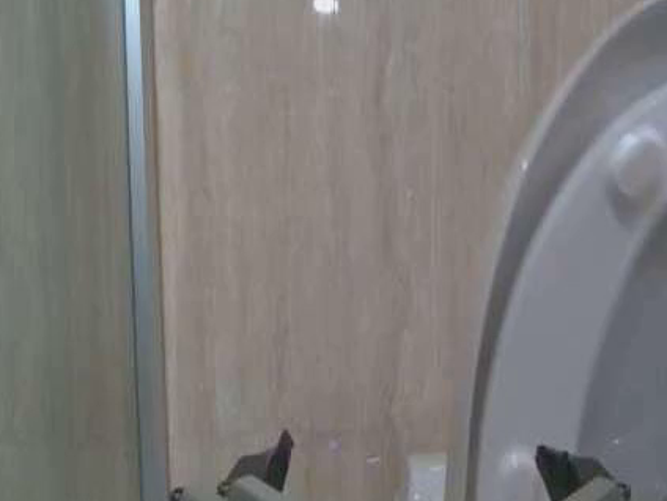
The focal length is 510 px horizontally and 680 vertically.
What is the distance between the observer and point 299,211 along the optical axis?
0.831 metres

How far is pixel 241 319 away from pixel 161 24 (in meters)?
0.366

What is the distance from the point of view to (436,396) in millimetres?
818

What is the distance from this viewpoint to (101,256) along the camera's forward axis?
790 mm

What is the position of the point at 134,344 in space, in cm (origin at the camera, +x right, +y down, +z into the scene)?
(-29.7, 10.8, 80.3)

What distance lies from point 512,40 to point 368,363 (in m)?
0.457

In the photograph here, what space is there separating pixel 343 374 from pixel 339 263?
134 millimetres

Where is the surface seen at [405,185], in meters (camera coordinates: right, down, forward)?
(0.116, -0.078, 0.821)

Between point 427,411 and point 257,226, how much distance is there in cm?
35.5

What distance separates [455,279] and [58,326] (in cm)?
59.4

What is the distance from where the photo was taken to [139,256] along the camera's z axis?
31.84 inches

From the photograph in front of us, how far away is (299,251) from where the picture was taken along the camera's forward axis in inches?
32.66

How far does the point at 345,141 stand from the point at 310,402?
1.048ft

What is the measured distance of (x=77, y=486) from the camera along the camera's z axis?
0.742m

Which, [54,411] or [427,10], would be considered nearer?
[54,411]

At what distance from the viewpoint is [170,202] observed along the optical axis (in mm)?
845

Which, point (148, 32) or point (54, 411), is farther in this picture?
point (148, 32)

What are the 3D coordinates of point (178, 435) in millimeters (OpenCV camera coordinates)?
(-245, 222, 834)

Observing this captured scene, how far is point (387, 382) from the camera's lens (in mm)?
820

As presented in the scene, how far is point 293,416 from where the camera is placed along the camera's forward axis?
82.4 centimetres
